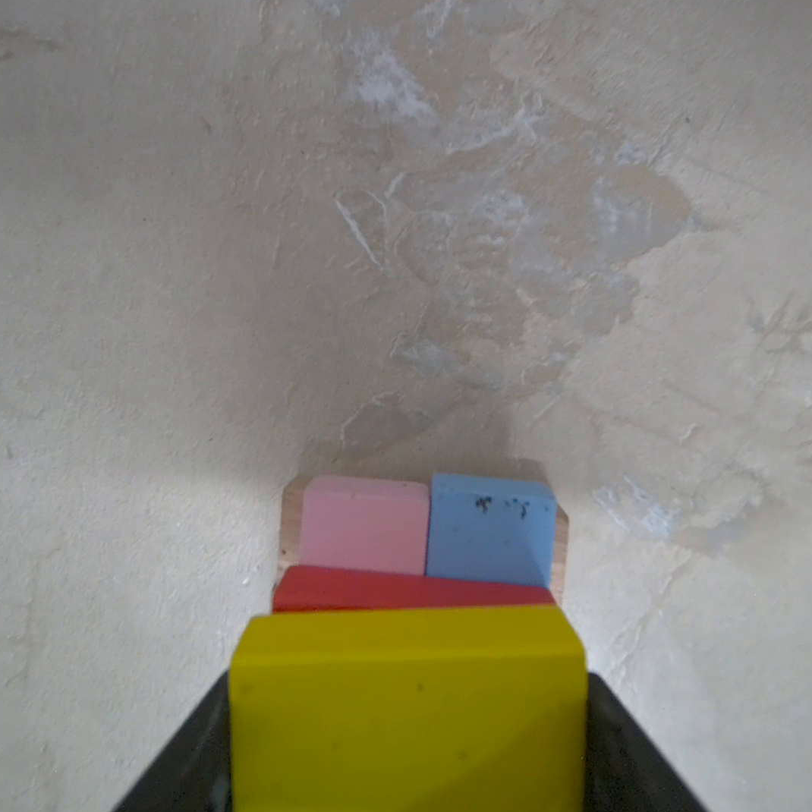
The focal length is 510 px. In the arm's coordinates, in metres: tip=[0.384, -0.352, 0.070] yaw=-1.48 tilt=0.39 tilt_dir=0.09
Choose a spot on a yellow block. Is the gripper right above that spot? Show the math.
Yellow block: pixel (405, 734)
Where the gripper would land: (407, 658)
Offset right in the image ≈ 0.000 m
Offset up in the image ≈ -0.006 m
Image right, in the arm's axes = (cos(yaw), sin(yaw)) = (cos(-1.48), sin(-1.48)) = (0.091, -0.996)
Image up, in the arm's axes = (-sin(yaw), cos(yaw)) = (0.996, 0.091)
Move = offset right × image right + offset up × image up = 0.000 × (0.091, -0.996) + (-0.006) × (0.996, 0.091) = (-0.006, -0.001) m
New position = tip + move = (0.384, -0.352) + (-0.006, -0.001) = (0.378, -0.353) m
Length of the move = √((-0.006)² + (-0.001)²) = 0.006 m
Lined up (within 0.02 m)? 0.006 < 0.02, so yes
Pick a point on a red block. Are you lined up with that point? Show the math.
Red block: pixel (405, 590)
Where the gripper would land: (407, 658)
Offset right in the image ≈ 0.000 m
Offset up in the image ≈ 0.004 m
Image right, in the arm's axes = (cos(yaw), sin(yaw)) = (cos(-1.48), sin(-1.48)) = (0.091, -0.996)
Image up, in the arm's axes = (-sin(yaw), cos(yaw)) = (0.996, 0.091)
Move = offset right × image right + offset up × image up = 0.000 × (0.091, -0.996) + 0.004 × (0.996, 0.091) = (0.004, 0.000) m
New position = tip + move = (0.384, -0.352) + (0.004, 0.000) = (0.388, -0.352) m
Length of the move = √(0.004² + 0.000²) = 0.004 m
Lined up (within 0.02 m)? 0.004 < 0.02, so yes
